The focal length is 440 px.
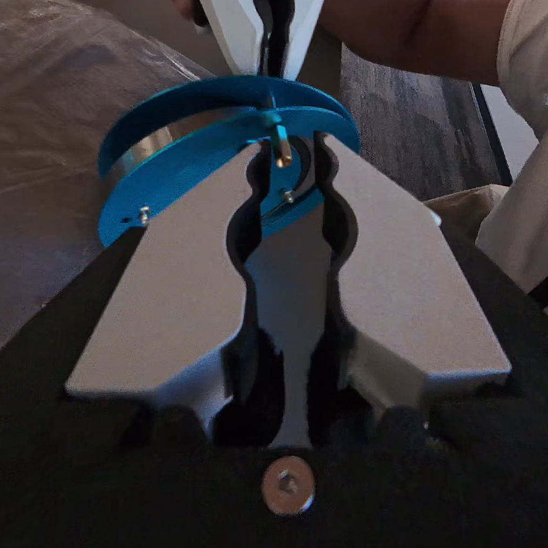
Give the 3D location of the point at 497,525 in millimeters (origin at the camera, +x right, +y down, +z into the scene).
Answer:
(24, 26, 52)

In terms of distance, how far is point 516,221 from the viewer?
0.394 m

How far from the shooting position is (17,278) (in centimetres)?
20.4

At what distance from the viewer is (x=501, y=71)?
37.8 cm

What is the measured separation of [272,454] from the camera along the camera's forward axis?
5.8 centimetres

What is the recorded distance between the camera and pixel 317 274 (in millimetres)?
276

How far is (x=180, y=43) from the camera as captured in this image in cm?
31.5

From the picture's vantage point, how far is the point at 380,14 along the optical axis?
39.6 cm

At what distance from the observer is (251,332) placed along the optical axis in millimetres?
77

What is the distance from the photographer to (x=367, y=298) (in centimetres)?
8.0
